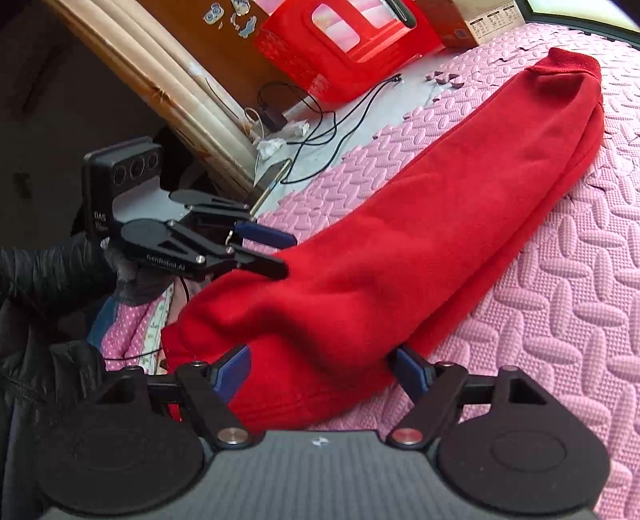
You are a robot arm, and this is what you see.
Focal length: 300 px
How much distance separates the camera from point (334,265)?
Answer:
20.3 cm
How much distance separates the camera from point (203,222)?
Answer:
27.4 cm
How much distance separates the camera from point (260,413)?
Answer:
17.7 cm
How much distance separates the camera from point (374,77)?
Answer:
55.6 cm
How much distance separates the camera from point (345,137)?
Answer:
45.5 cm
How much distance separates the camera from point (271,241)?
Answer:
27.8 cm
